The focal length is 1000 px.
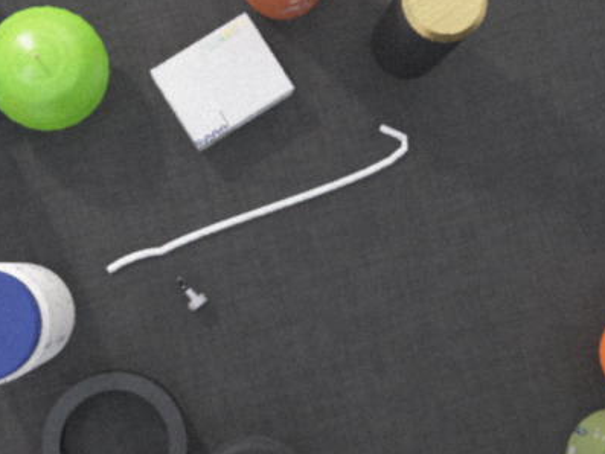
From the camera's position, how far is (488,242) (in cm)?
74.5

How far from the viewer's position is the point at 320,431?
72.9 centimetres

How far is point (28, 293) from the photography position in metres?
0.59

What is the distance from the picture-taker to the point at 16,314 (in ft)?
1.92

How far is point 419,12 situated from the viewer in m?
0.61

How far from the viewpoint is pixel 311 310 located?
73.2cm

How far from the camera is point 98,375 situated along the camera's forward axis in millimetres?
693

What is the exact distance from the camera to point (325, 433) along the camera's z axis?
729 millimetres

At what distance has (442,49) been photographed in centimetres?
63.8
